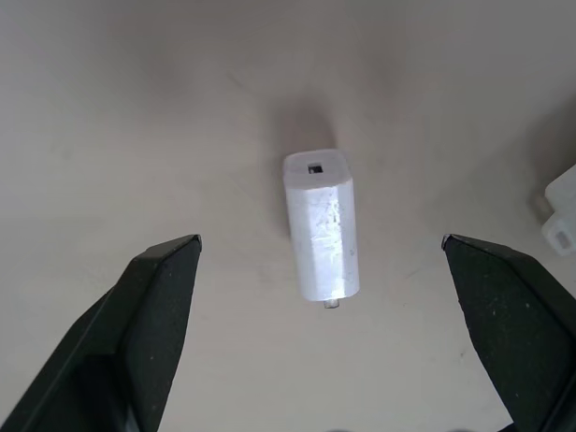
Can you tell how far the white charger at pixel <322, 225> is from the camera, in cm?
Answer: I'd say 13.4 centimetres.
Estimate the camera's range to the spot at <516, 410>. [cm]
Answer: The camera is 7.2 centimetres from the spot at <516, 410>.
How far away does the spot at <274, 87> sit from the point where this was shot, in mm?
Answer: Close to 138 millimetres.
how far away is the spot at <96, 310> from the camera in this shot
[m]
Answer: Looks like 0.064 metres.
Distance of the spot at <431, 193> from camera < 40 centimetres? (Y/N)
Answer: Y
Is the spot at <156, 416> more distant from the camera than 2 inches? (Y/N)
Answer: Y
